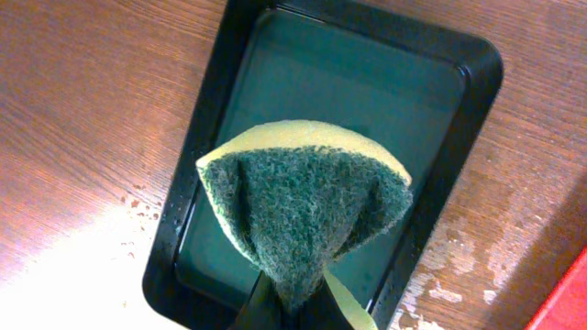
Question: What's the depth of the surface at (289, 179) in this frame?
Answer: 70 mm

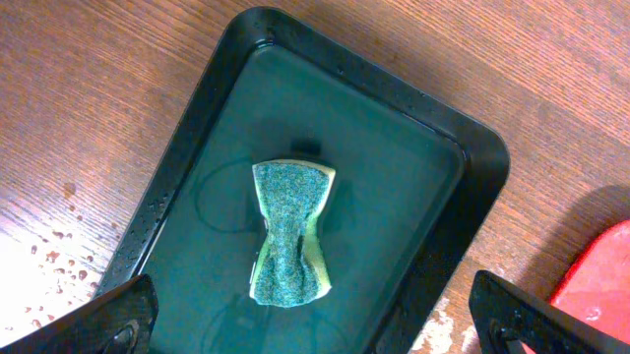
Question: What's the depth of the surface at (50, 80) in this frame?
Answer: 220 mm

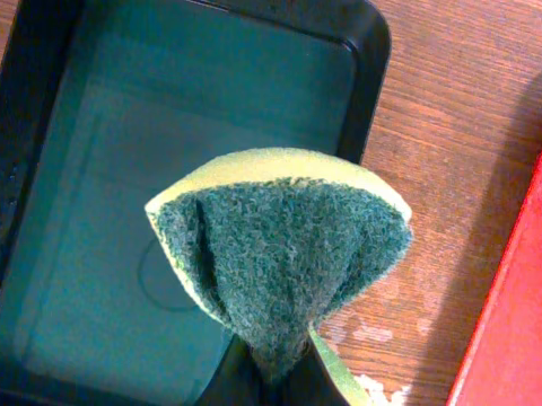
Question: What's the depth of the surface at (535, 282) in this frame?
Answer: 229 mm

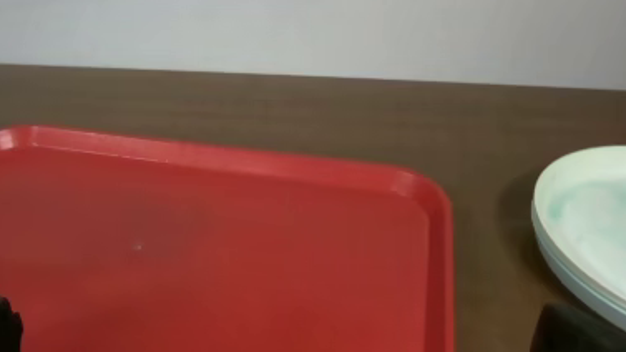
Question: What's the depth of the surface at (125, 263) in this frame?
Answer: 357 mm

